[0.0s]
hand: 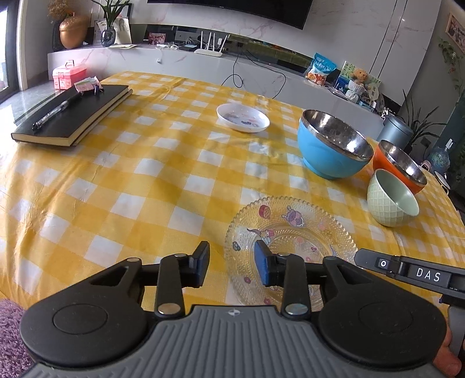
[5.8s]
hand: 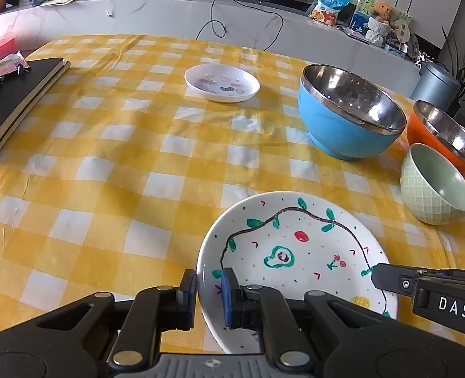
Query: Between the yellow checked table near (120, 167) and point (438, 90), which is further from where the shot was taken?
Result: point (438, 90)
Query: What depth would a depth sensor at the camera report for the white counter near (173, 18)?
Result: The white counter near (173, 18) sits about 1297 millimetres away.
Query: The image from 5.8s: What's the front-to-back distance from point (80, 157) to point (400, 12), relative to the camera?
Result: 1087 millimetres.
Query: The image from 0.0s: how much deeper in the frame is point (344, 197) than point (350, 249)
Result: Point (344, 197) is farther by 101 millimetres.
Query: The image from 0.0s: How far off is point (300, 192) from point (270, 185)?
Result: Straight line: 43 millimetres.
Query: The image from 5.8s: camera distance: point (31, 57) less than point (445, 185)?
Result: Nope.
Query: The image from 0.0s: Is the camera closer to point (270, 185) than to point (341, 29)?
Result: Yep.
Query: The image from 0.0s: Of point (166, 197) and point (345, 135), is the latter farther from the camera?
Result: Yep.
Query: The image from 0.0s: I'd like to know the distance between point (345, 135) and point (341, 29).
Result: About 1599 millimetres apart.
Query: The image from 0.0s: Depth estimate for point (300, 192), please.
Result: Around 277 millimetres.
